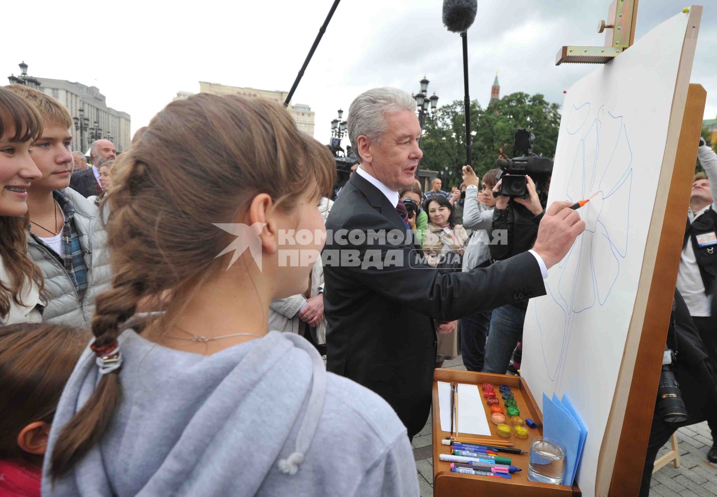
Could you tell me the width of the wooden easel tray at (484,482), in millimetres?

344 mm

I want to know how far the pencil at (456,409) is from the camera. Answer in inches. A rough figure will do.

61 in

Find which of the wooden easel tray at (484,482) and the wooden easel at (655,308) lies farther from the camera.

the wooden easel tray

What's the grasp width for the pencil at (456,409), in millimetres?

7 mm

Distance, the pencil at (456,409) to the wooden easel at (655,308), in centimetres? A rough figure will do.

71 cm

